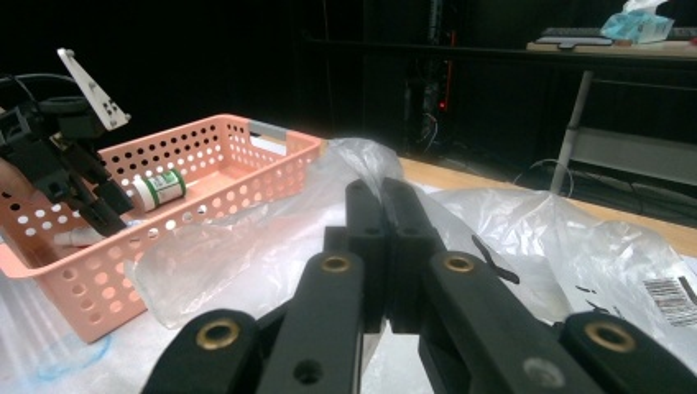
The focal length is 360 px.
Depth reading at pixel (590, 97)? (Unit: centimetres)
141.3 cm
Pixel (449, 142) to pixel (592, 229), how far? (Unit: centimetres)
186.2 cm
Give the depth of pixel (201, 191) relative to the camera. (Unit: centimetres)
49.2 cm
What's the camera's distance to pixel (78, 127)? (Unit: centimetres)
32.8 cm
